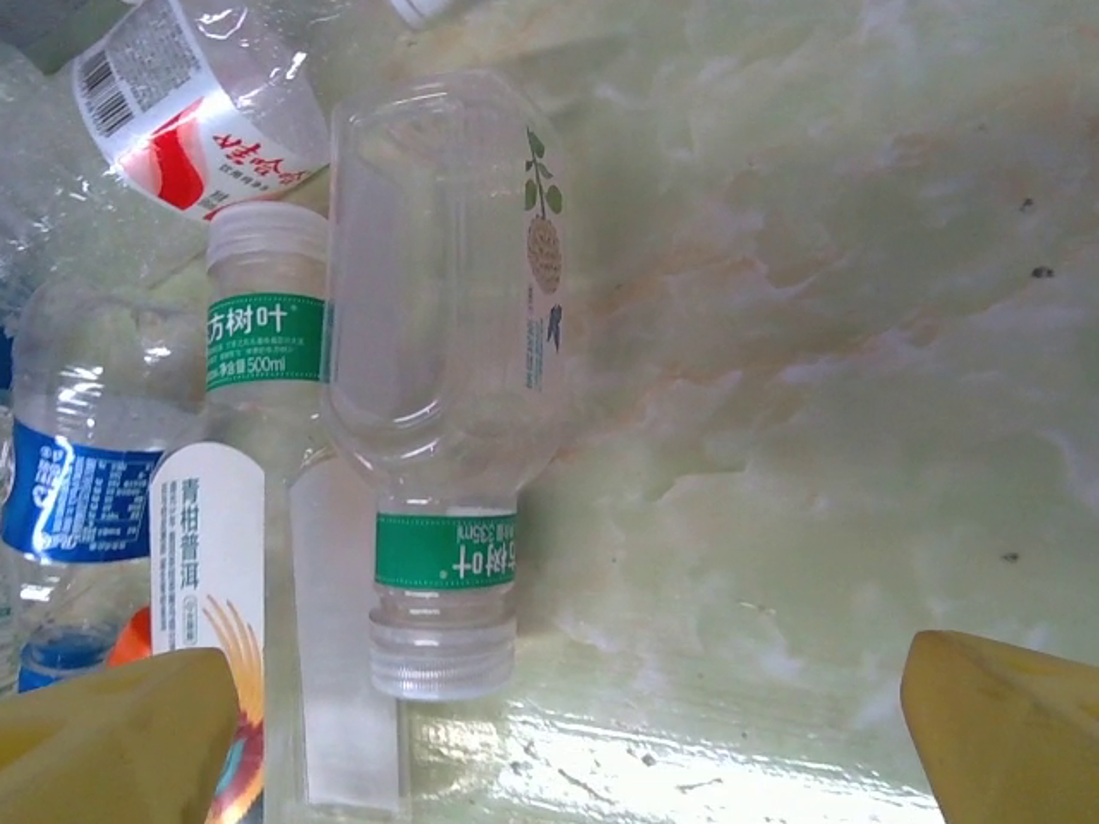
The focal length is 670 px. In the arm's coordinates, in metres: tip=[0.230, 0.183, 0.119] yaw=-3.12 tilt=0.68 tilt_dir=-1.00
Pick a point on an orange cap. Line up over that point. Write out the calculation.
Orange cap: pixel (134, 642)
Spot straight below the gripper: (711, 584)
Error right in the image ≈ -0.175 m
Error up in the image ≈ -0.017 m
Image right, in the arm's axes = (cos(yaw), sin(yaw)) = (cos(-3.12), sin(-3.12)) = (-1.000, -0.022)
Image up, in the arm's axes = (-sin(yaw), cos(yaw)) = (0.022, -1.000)
Move = error right × image right + error up × image up = -0.175 × (-1.000, -0.022) + (-0.017) × (0.022, -1.000) = (0.175, 0.021) m
Goal = tip + move = (0.230, 0.183) + (0.175, 0.021) = (0.405, 0.204) m
Length of the move = √(0.175² + 0.021²) = 0.176 m
Lined up before the move (within 0.02 m)? 0.176 ≥ 0.02, so no
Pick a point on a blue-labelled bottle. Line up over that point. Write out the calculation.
Blue-labelled bottle: pixel (109, 361)
Spot straight below the gripper: (711, 584)
Error right in the image ≈ -0.179 m
Error up in the image ≈ 0.074 m
Image right, in the arm's axes = (cos(yaw), sin(yaw)) = (cos(-3.12), sin(-3.12)) = (-1.000, -0.022)
Image up, in the arm's axes = (-sin(yaw), cos(yaw)) = (0.022, -1.000)
Move = error right × image right + error up × image up = -0.179 × (-1.000, -0.022) + 0.074 × (0.022, -1.000) = (0.181, -0.070) m
Goal = tip + move = (0.230, 0.183) + (0.181, -0.070) = (0.411, 0.113) m
Length of the move = √(0.181² + (-0.070)²) = 0.194 m
Lined up before the move (within 0.02 m)? 0.194 ≥ 0.02, so no
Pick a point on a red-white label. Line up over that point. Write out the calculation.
Red-white label: pixel (169, 133)
Spot straight below the gripper: (711, 584)
Error right in the image ≈ -0.149 m
Error up in the image ≈ 0.143 m
Image right, in the arm's axes = (cos(yaw), sin(yaw)) = (cos(-3.12), sin(-3.12)) = (-1.000, -0.022)
Image up, in the arm's axes = (-sin(yaw), cos(yaw)) = (0.022, -1.000)
Move = error right × image right + error up × image up = -0.149 × (-1.000, -0.022) + 0.143 × (0.022, -1.000) = (0.152, -0.140) m
Goal = tip + move = (0.230, 0.183) + (0.152, -0.140) = (0.382, 0.043) m
Length of the move = √(0.152² + (-0.140)²) = 0.207 m
Lined up before the move (within 0.02 m)? 0.207 ≥ 0.02, so no
